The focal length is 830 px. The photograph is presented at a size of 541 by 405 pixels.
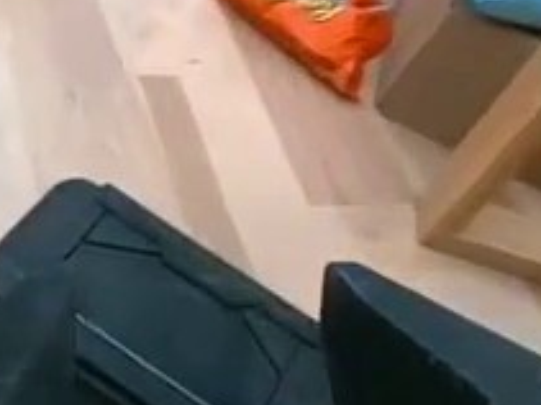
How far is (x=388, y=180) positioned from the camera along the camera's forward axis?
0.29m

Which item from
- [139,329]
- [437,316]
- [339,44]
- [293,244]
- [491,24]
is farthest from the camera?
[339,44]

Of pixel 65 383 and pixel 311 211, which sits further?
pixel 311 211

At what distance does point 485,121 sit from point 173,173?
0.302 feet

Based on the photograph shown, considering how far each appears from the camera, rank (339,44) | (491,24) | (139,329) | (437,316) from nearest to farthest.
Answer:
(437,316), (139,329), (491,24), (339,44)

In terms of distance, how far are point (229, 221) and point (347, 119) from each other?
0.245 ft

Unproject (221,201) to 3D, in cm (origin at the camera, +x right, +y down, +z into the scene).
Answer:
(-1.6, 0.0, 25.5)

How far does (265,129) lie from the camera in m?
0.28

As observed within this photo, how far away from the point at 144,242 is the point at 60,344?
0.04 meters

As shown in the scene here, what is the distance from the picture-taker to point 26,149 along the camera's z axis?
0.24 m

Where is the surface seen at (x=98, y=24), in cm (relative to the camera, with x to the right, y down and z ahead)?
(-6.0, -6.2, 28.4)

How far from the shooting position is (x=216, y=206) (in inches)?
9.96

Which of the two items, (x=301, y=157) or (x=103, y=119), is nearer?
(x=103, y=119)

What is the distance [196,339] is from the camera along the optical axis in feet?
0.40

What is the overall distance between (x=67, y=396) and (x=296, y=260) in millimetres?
158

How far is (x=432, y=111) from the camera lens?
0.31 metres

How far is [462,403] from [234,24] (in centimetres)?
25.5

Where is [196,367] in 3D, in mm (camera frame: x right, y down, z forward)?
(-11, 23, 119)

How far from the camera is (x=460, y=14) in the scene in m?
0.28

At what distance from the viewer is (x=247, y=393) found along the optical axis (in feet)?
0.39

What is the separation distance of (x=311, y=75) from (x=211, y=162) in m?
0.07

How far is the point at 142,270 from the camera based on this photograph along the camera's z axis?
0.13 metres

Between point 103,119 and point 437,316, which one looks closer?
point 437,316
